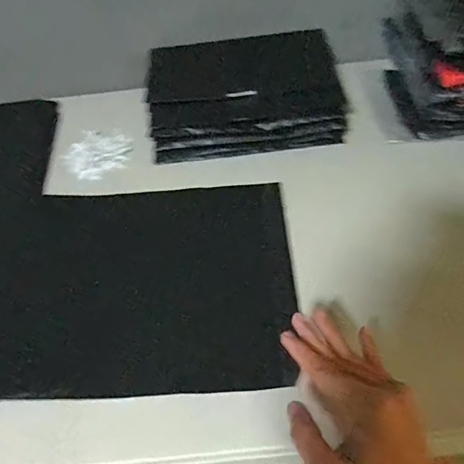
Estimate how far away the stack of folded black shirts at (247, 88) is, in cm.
63.3
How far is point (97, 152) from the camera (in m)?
0.625
